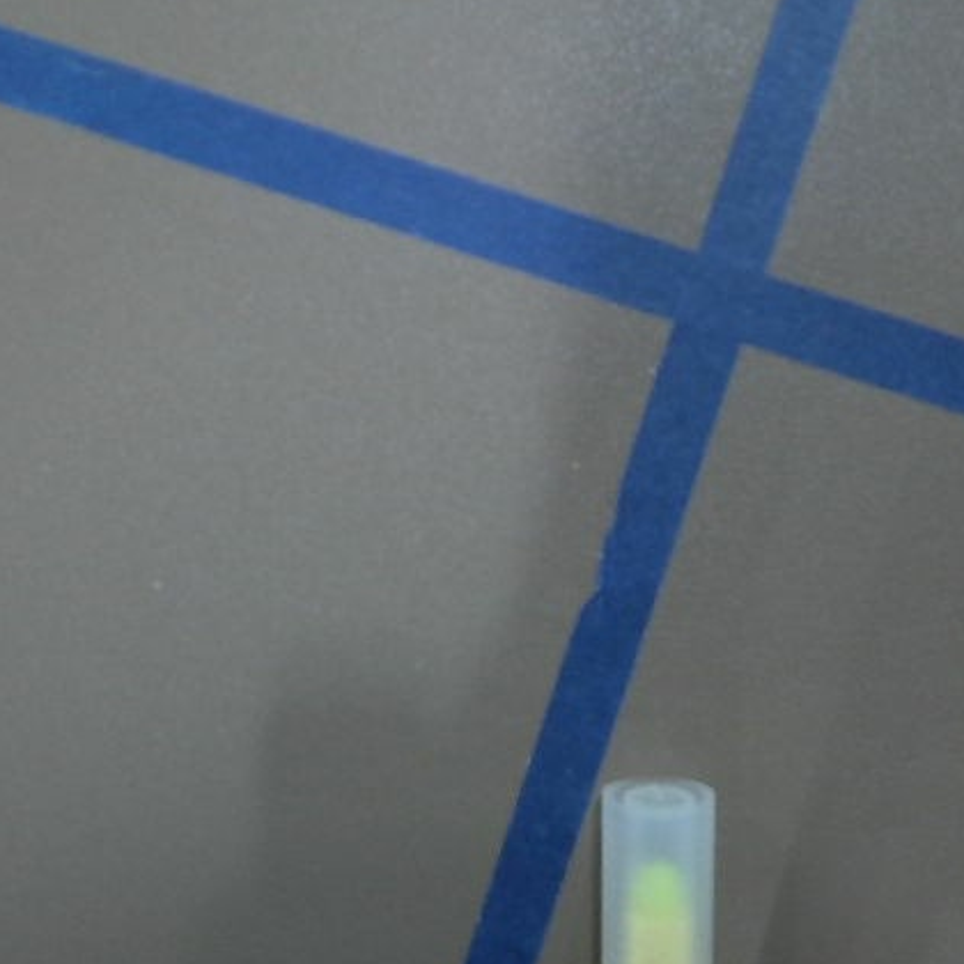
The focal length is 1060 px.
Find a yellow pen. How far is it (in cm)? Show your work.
Position in the image: (655, 921)
Edges: (600, 930), (712, 930)
Size in pixels = 712 - 600 = 112 px
Physical size ≈ 1.6 cm
Distance from the camera = focal length × physical size / size in pixels = 1060 × 1.6 / 112 = 15.1 cm
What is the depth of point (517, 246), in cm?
14.9
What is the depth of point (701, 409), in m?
0.151
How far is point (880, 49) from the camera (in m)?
0.147
